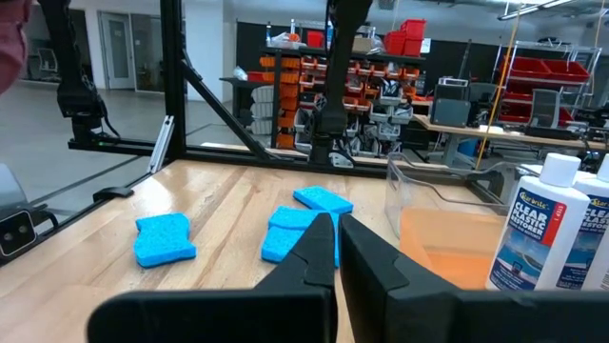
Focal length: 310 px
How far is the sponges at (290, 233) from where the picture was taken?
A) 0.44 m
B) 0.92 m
A
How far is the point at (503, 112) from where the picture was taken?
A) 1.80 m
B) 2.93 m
B
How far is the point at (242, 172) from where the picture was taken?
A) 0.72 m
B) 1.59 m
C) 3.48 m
A
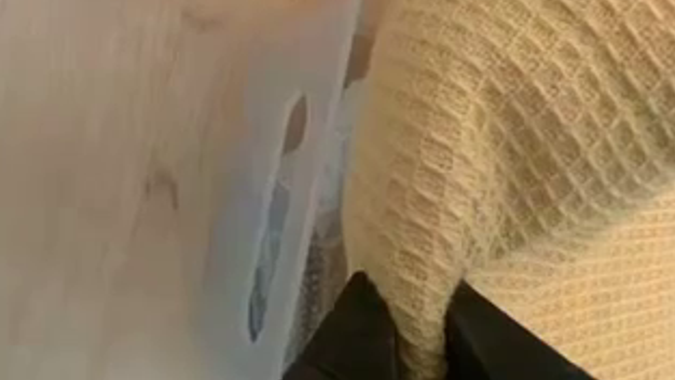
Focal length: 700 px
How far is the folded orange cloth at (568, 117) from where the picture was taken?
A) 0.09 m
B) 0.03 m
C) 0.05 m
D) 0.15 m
A
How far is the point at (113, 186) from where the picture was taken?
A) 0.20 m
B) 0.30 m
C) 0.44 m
A
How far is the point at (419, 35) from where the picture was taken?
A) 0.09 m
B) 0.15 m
A
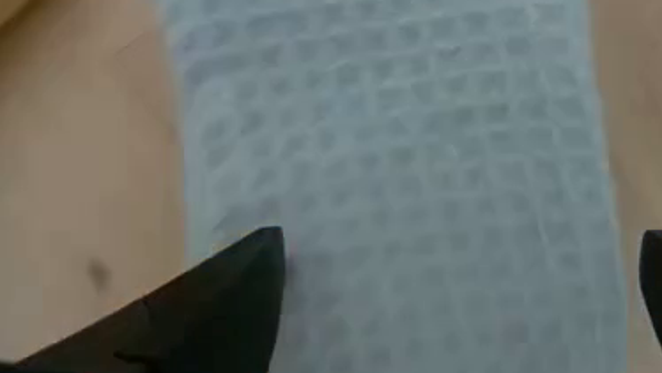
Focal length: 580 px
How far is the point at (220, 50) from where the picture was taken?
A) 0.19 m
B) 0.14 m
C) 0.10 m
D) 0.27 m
B
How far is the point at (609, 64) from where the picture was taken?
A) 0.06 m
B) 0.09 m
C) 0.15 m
C
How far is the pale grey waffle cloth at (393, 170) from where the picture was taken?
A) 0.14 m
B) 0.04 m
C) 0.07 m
A
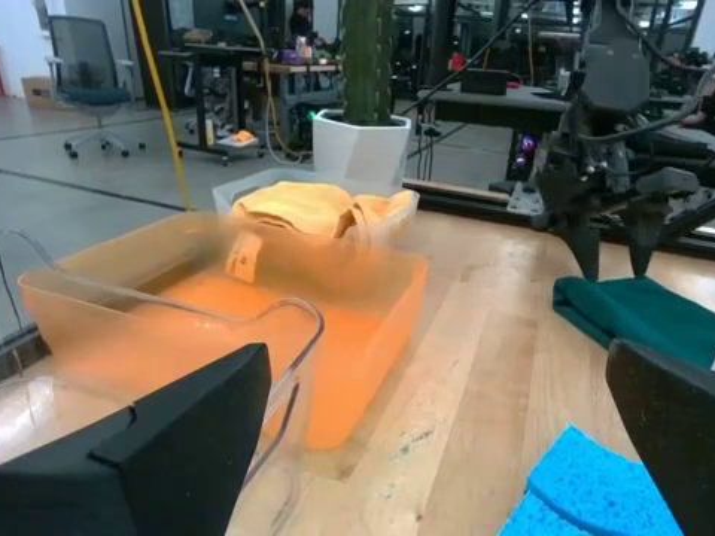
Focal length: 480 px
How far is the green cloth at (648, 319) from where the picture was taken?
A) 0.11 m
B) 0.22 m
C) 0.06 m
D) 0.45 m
D
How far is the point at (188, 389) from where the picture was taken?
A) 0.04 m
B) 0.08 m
B
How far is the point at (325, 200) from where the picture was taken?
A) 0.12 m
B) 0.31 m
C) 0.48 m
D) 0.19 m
C
